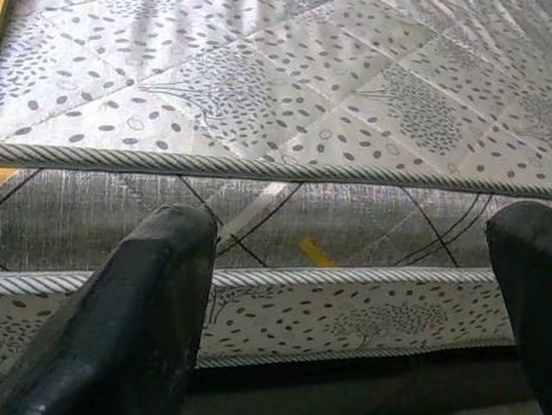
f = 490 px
Under 15 centimeters from the camera, pixel (70, 65)?
(A) Yes
(B) No
B
Under 20 centimeters from the camera, pixel (310, 325)?
(A) No
(B) Yes
A
Under 49 centimeters from the camera, pixel (54, 158)?
(A) Yes
(B) No
A
Under 20 centimeters from the camera, pixel (76, 58)?
(A) Yes
(B) No
B
Under 90 centimeters from the camera, pixel (309, 23)?
(A) No
(B) Yes
B
Under 20 centimeters from the camera, pixel (168, 98)?
(A) No
(B) Yes
A
Give the 3D distance separating pixel (54, 158) and pixel (298, 30).
(A) 13.3 centimeters
(B) 40.9 centimeters
(C) 71.8 centimeters
(D) 23.3 centimeters
D
Pixel (298, 30): more than 23 centimeters from the lens or not?
(A) Yes
(B) No
A
